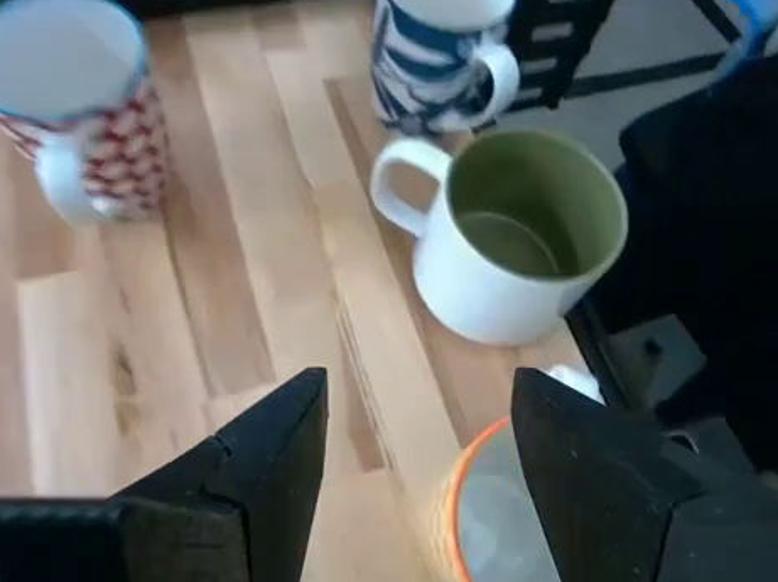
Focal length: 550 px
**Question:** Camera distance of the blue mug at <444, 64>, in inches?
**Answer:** 12.5 inches

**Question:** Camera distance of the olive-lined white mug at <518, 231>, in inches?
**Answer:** 14.3 inches

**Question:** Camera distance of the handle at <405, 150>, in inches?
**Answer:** 11.6 inches

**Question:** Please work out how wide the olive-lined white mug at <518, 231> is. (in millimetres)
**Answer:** 109 millimetres

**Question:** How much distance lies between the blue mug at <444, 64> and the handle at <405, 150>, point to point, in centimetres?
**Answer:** 6.7 centimetres

